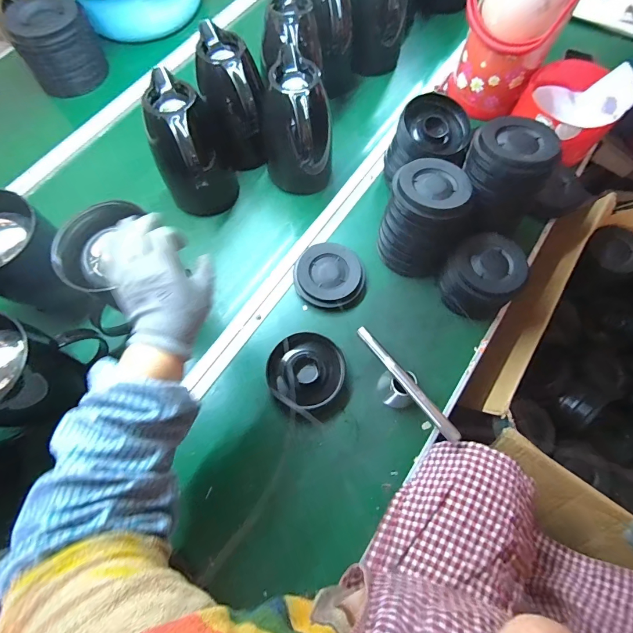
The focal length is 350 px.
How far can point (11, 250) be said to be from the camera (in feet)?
1.60

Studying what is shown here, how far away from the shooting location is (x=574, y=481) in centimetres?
55.4

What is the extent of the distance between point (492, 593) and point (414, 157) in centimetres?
62.1

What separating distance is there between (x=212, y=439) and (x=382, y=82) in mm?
846

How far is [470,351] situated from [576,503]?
28.6 centimetres

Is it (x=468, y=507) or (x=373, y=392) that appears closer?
(x=468, y=507)

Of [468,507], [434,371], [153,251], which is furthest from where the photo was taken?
[434,371]

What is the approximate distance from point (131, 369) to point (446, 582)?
41.2 cm

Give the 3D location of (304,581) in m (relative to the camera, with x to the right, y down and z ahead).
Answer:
(-0.016, 0.365, 0.487)

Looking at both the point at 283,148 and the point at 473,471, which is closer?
the point at 473,471

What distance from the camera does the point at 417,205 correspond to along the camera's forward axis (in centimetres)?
52.3

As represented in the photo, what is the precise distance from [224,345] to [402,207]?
35.9 cm

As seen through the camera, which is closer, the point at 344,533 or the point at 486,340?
the point at 344,533

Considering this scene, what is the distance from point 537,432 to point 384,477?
14.27 inches

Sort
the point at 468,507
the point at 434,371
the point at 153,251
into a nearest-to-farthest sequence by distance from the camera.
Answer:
the point at 153,251, the point at 468,507, the point at 434,371

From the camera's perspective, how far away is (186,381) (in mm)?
554

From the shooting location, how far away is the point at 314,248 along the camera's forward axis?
2.039 feet

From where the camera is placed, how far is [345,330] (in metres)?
0.60

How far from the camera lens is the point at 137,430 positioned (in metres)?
0.33

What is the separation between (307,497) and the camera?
52.5cm

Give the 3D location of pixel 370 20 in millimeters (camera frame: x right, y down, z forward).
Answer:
(113, -617, 739)

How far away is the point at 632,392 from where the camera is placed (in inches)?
29.60

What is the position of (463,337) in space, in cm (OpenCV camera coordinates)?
(24.7, 3.5, 59.7)
